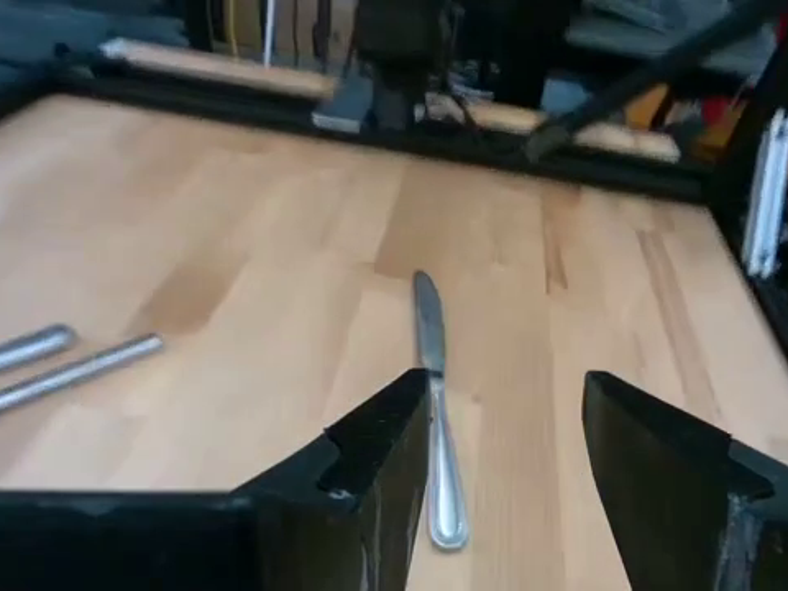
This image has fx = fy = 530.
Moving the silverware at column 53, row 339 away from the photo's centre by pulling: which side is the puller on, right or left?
left
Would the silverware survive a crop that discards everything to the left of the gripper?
no
